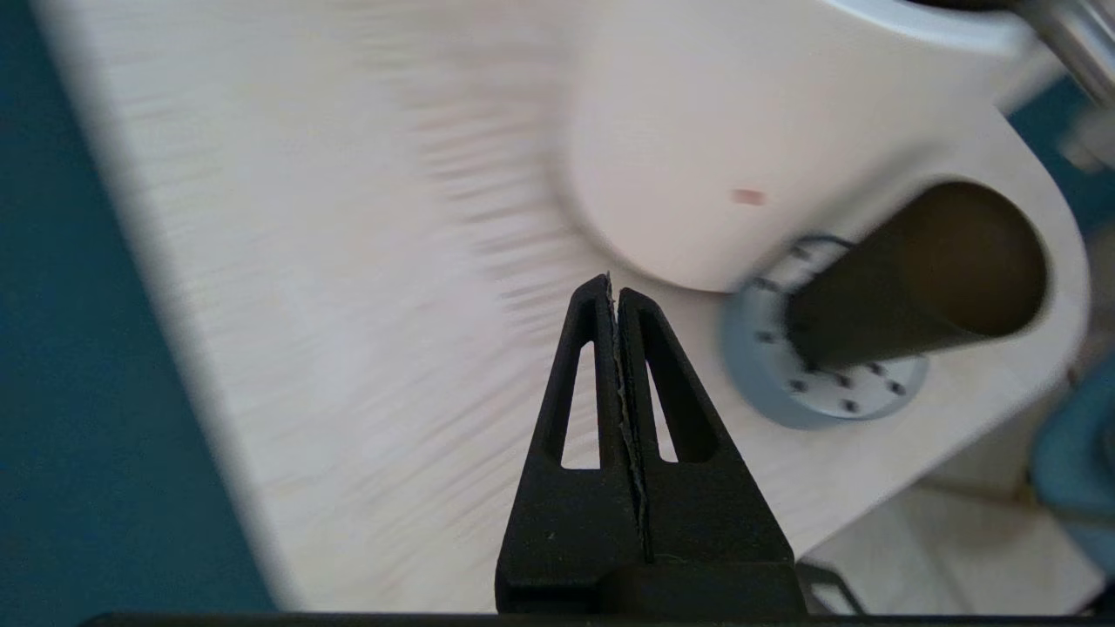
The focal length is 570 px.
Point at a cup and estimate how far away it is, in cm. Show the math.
Pixel: (914, 278)
Edges: (897, 212), (928, 351)
Size in the image = √((928 - 897)² + (351 - 212)²) = 142 px
Physical size ≈ 6.9 cm
Distance from the camera = focal length · physical size / size in the image = 570 · 6.9 / 142 = 27.7 cm
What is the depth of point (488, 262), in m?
0.397
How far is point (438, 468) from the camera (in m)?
0.350
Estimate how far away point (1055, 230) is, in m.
0.482
